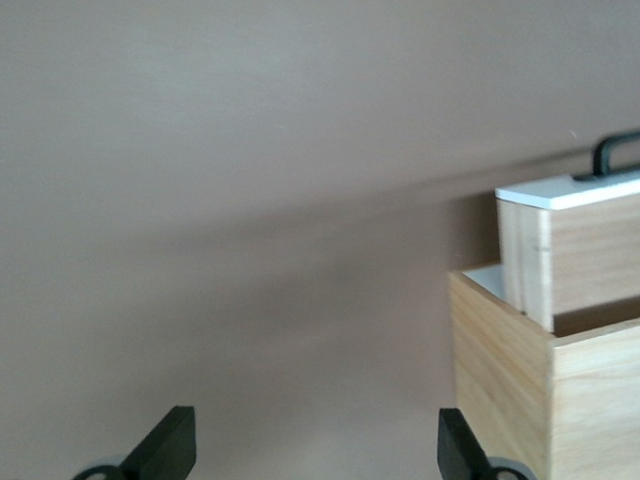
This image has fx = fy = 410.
Q1. To center the box near column 597, row 417 on the gripper's axis, what sideways and vertical motion is required? Roughly is fine.
A1. 24 cm to the right, 10 cm down

Q2. What left-right shift would put the TCP in line with the drawer near column 608, row 245? Roughly is fine.
A2. 26 cm to the right

Q3. What depth does the camera see the box near column 597, row 417 at? Roughly is fine.
A3. 37 cm

Q4. Suppose you drive the end effector forward by 60 cm. Would you still come up short of the drawer near column 608, row 245?
A4. No

Q5. In the wrist cam view, is the drawer near column 608, row 245 up or down from where the gripper points, and by how much? Roughly is fine.
A5. 6 cm up

